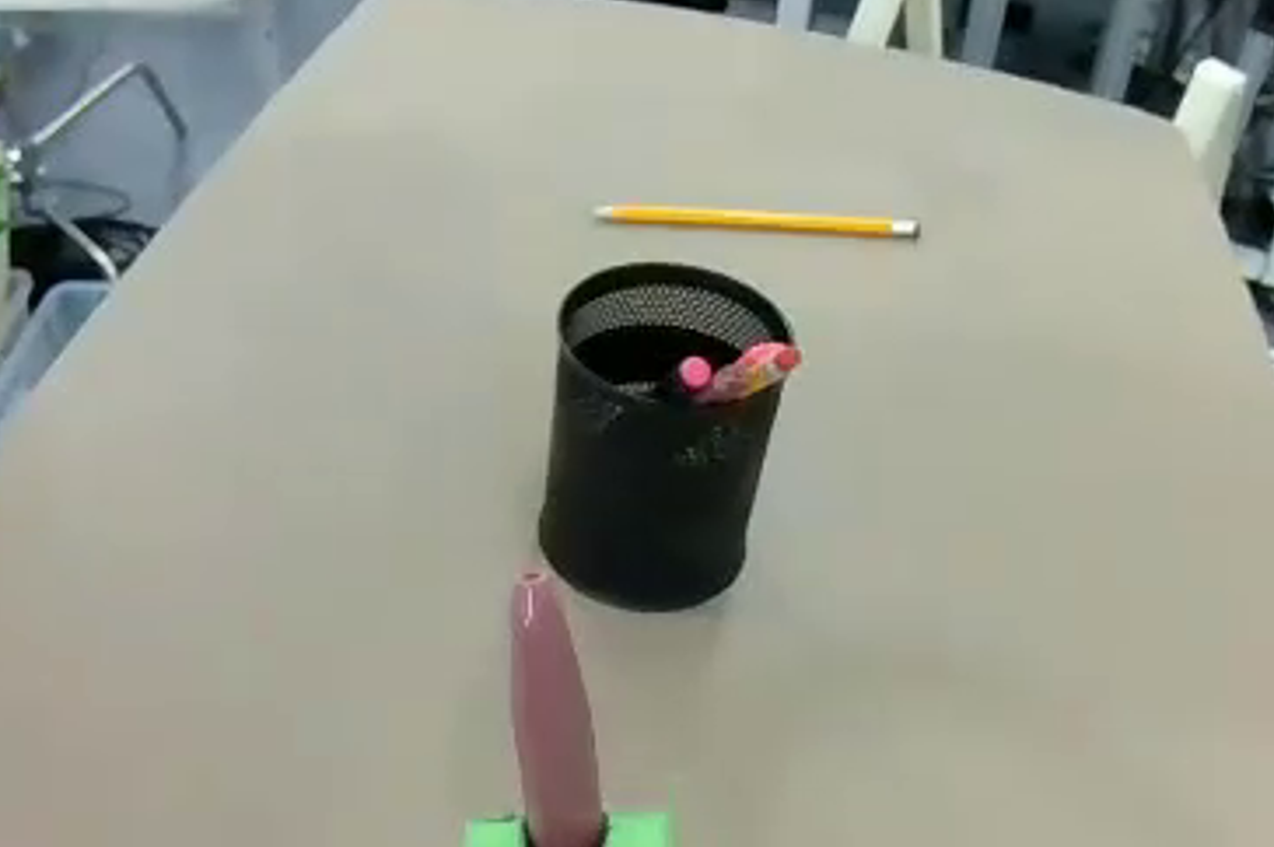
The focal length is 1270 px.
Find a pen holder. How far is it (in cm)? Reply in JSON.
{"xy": [652, 470], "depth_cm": 42.3}
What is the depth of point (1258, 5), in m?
2.048
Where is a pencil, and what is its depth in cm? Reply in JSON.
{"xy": [614, 215], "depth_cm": 65.5}
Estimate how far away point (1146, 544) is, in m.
0.516
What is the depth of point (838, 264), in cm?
64.3
